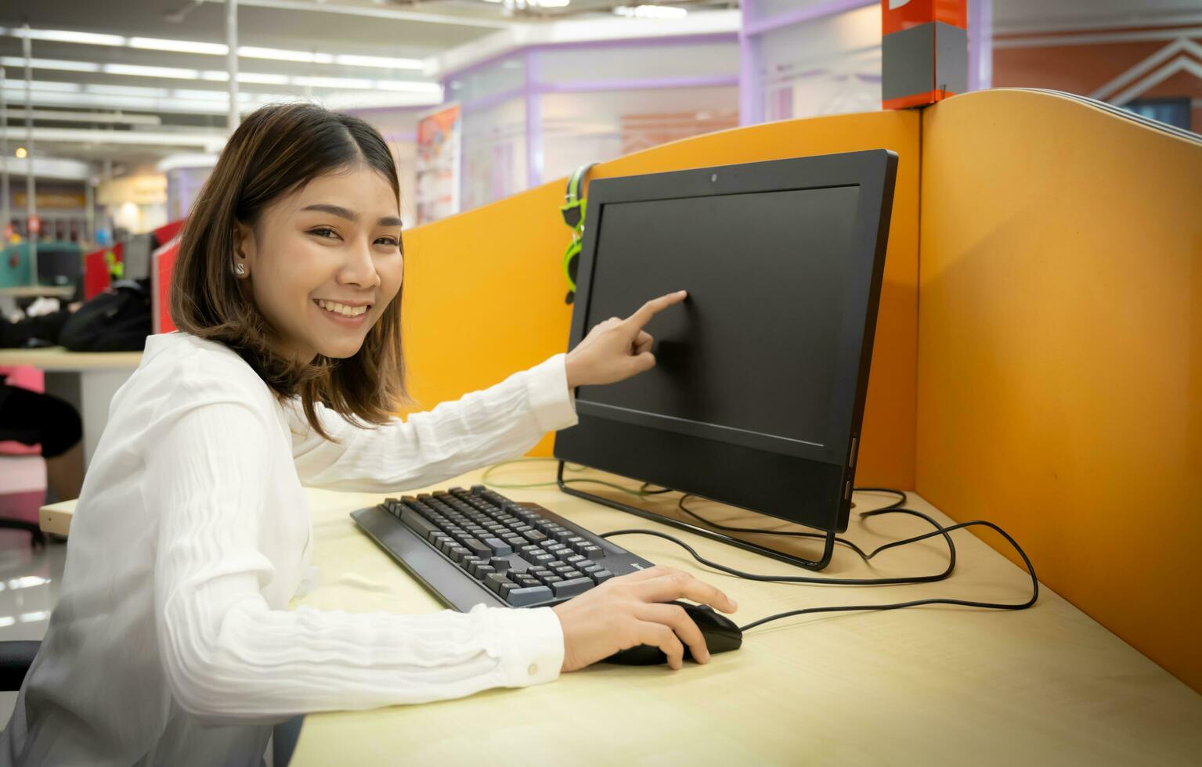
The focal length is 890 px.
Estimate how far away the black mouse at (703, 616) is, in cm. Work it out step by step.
Edge pixels: (602, 660), (742, 644)
True span ≈ 10.2 cm
Span in the image = √((742 − 602)² + (660 − 644)²) = 141 px
Depth = focal length × true span ÷ span in the image = 890 × 10.2 ÷ 141 = 64.4 cm
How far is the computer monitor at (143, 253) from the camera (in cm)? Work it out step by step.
Edge pixels: (141, 233), (140, 280)
True span ≈ 15.9 cm
Span in the image = √((141 − 140)² + (280 − 233)²) = 47 px
Depth = focal length × true span ÷ span in the image = 890 × 15.9 ÷ 47 = 301.1 cm
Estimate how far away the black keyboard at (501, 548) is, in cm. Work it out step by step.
Edge pixels: (353, 513), (650, 565)
True span ≈ 28.3 cm
Span in the image = √((650 − 353)² + (565 − 513)²) = 302 px
Depth = focal length × true span ÷ span in the image = 890 × 28.3 ÷ 302 = 83.4 cm
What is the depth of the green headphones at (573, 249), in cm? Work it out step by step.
Edge pixels: (587, 163), (565, 301)
True span ≈ 21.3 cm
Span in the image = √((587 − 565)² + (301 − 163)²) = 140 px
Depth = focal length × true span ÷ span in the image = 890 × 21.3 ÷ 140 = 135.4 cm
